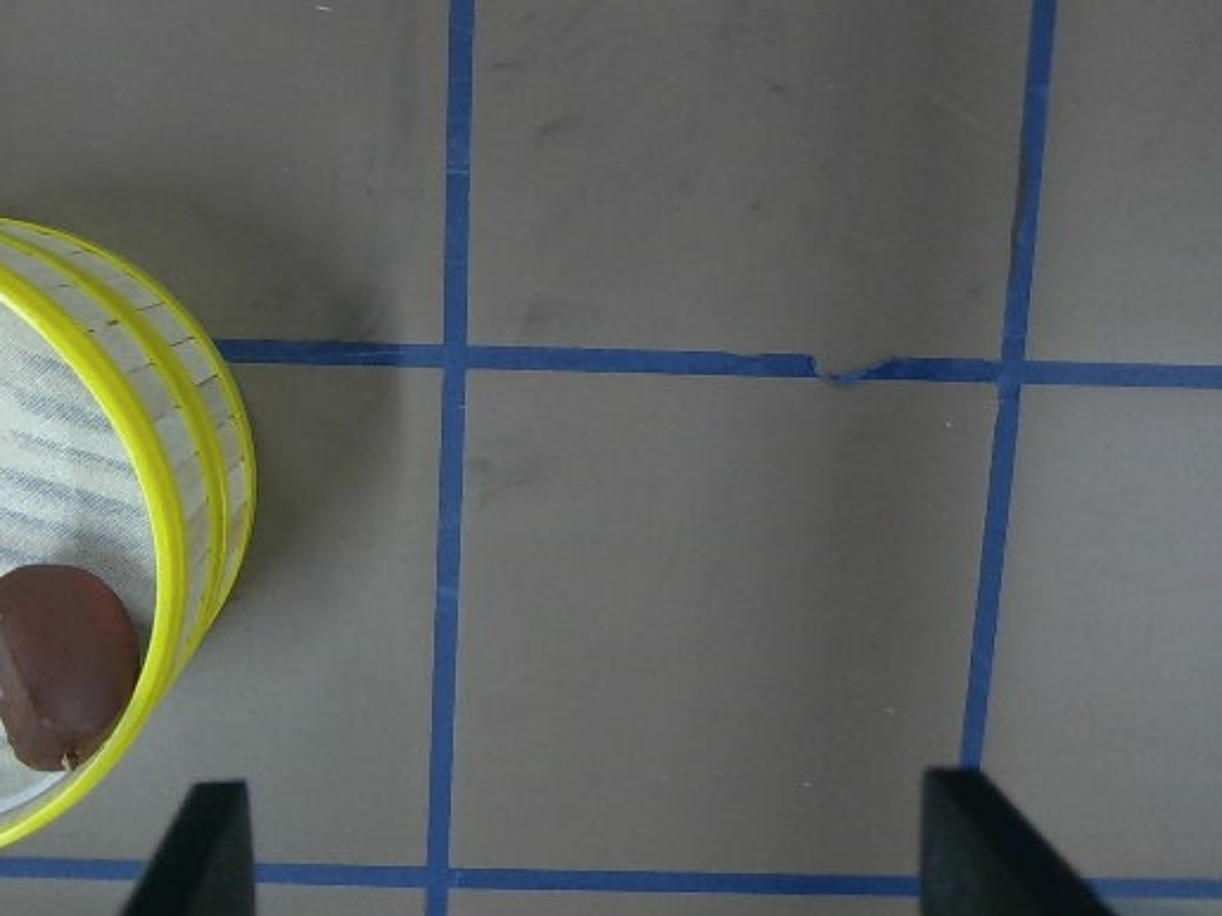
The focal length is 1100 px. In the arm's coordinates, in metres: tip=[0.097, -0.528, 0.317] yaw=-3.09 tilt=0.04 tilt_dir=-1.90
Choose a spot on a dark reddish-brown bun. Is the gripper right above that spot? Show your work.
Dark reddish-brown bun: pixel (55, 658)
Where the gripper would land: (516, 468)
Gap right in the image ≈ -0.153 m
Gap up in the image ≈ -0.039 m
Image right, in the arm's axes = (cos(yaw), sin(yaw)) = (cos(-3.09), sin(-3.09)) = (-0.999, -0.052)
Image up, in the arm's axes = (-sin(yaw), cos(yaw)) = (0.052, -0.999)
Move = gap right × image right + gap up × image up = -0.153 × (-0.999, -0.052) + (-0.039) × (0.052, -0.999) = (0.151, 0.047) m
Target = tip + move = (0.097, -0.528) + (0.151, 0.047) = (0.248, -0.481) m
Distance to move = √(0.151² + 0.047²) = 0.158 m
Lined up (within 0.02 m)? 0.158 ≥ 0.02, so no
